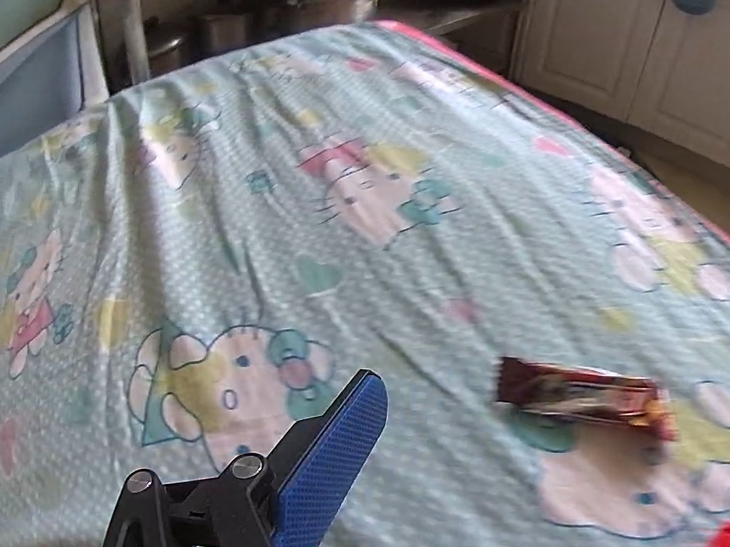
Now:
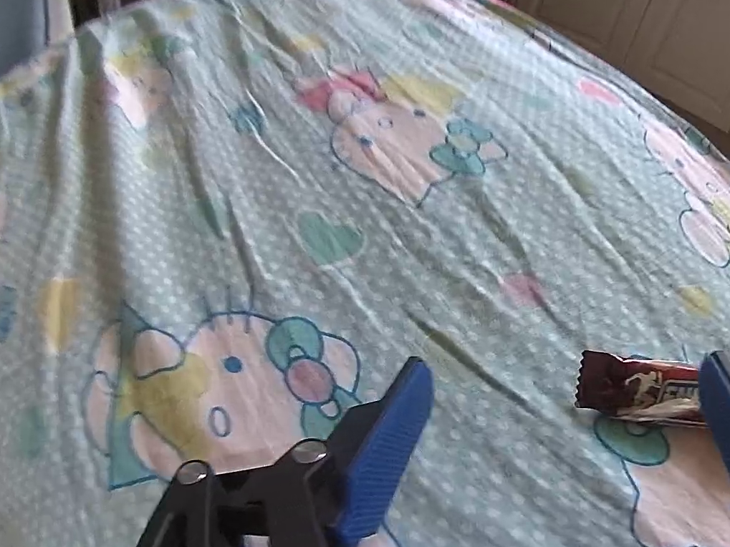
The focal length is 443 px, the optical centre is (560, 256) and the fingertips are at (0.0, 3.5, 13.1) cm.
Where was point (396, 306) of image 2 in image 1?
[363, 322]
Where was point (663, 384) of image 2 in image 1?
[566, 385]
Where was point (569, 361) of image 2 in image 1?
[492, 365]
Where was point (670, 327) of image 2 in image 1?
[588, 342]
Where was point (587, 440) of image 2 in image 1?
[500, 427]
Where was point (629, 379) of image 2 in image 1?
[534, 379]
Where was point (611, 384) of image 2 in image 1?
[519, 382]
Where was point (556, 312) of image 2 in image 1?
[486, 328]
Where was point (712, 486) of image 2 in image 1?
[615, 476]
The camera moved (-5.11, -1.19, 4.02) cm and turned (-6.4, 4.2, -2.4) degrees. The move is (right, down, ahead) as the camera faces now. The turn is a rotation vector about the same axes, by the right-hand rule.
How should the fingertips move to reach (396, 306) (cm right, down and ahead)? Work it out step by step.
Match in image 1: (363, 322)
Lens distortion: too large to triangulate
Depth by eye ≈ 15.3 cm
Right of the camera ≈ -6.0 cm
Down from the camera ≈ 1.8 cm
From the fingertips = (right, down, depth) − fingertips = (-6.0, 1.8, 15.3) − (0.0, 3.5, 13.1) = (-6.0, -1.7, 2.2) cm
Between the fingers? no
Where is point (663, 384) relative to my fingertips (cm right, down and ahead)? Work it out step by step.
Match in image 1: (566, 385)
Lens distortion: small
With the camera's turn undone = (566, 385) rotated by (6.4, -4.2, 2.4) degrees = (529, 332)
Shift in x = 529 − 663 = -134 px
Pixels from centre = 529 − 560 = -31 px
Depth = (focal length × move right − pixels from centre × move ahead) ÷ shift = (443 × (-5.11) − (-31) × 4.02) ÷ (-134) = (-2263.73 − (-124.62)) ÷ (-134) = -2139.11 ÷ (-134) = 16.0 cm
Right of the camera ≈ 3.9 cm
Down from the camera ≈ 4.9 cm
From the fingertips = (right, down, depth) − fingertips = (3.9, 4.9, 16.0) − (0.0, 3.5, 13.1) = (3.9, 1.4, 2.9) cm
Between the fingers? no
